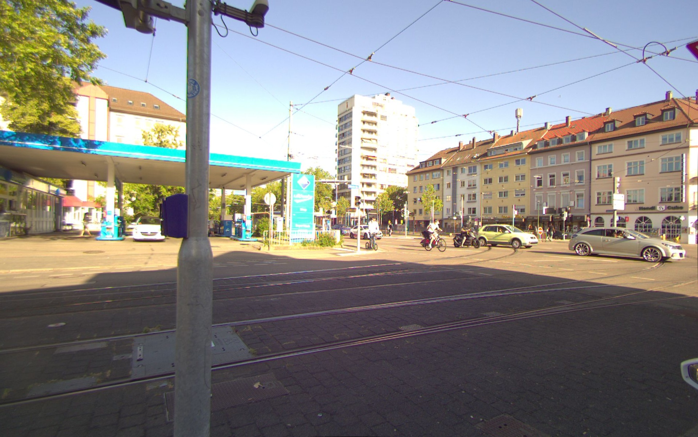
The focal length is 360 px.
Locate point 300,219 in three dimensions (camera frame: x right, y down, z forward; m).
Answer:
(-2.85, -0.09, 19.84)

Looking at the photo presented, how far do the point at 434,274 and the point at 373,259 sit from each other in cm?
419

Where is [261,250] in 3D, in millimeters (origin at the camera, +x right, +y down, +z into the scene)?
(-4197, 1301, 16701)

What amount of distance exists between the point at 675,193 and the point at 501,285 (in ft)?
177

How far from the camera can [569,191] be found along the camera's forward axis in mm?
57434

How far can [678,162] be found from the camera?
4523cm

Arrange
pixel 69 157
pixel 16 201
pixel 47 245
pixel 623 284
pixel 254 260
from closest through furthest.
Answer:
1. pixel 623 284
2. pixel 254 260
3. pixel 47 245
4. pixel 69 157
5. pixel 16 201

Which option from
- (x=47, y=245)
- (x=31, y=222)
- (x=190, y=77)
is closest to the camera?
(x=190, y=77)

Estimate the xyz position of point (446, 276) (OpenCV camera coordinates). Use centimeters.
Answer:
(245, 136, 922)

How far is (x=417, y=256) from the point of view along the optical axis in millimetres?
14538

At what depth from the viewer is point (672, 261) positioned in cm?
1406

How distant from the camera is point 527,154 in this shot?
209 feet

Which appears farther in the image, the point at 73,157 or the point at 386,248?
the point at 73,157

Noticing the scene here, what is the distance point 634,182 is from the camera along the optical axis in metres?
49.7

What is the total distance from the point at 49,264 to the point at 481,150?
244ft

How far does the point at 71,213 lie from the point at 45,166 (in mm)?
24046

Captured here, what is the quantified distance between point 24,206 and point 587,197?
66578 mm

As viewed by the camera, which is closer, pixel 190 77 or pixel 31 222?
pixel 190 77

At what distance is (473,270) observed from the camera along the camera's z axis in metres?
10.5

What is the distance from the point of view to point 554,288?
7.78 m

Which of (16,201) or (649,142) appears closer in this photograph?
(16,201)

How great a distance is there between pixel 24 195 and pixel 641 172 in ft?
222

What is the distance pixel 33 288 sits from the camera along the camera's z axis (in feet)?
22.3
